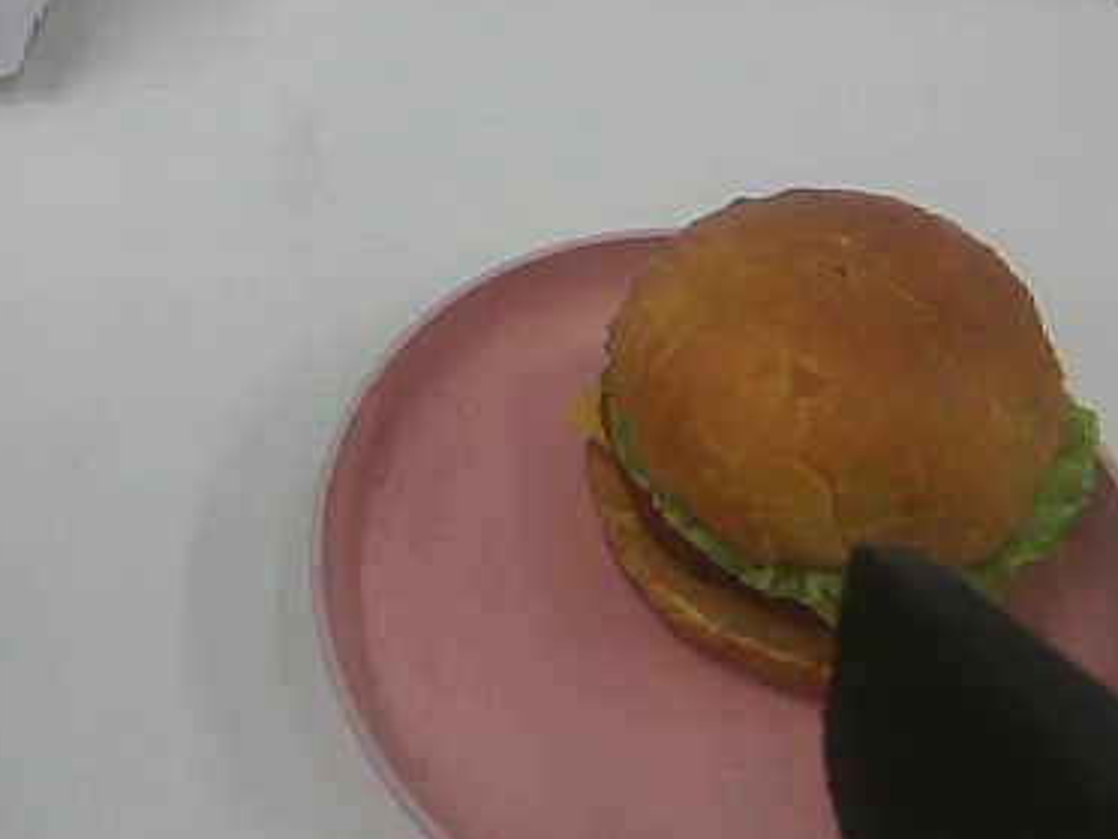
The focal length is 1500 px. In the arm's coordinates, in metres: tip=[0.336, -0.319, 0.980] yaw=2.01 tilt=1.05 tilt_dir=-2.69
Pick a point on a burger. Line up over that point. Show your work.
Burger: pixel (836, 425)
Where the gripper would land: below the picture
Error right in the picture ≈ 0.091 m
Error up in the picture ≈ 0.119 m
Picture right, in the arm's axes = (cos(yaw), sin(yaw)) = (cos(2.01), sin(2.01)) = (-0.425, 0.905)
Picture up, in the arm's axes = (-sin(yaw), cos(yaw)) = (-0.905, -0.425)
Move = error right × picture right + error up × picture up = 0.091 × (-0.425, 0.905) + 0.119 × (-0.905, -0.425) = (-0.146, 0.032) m
Target = tip + move = (0.336, -0.319) + (-0.146, 0.032) = (0.190, -0.287) m
Length of the move = √((-0.146)² + 0.032²) = 0.149 m
Lined up before the move (within 0.02 m)? 0.149 ≥ 0.02, so no
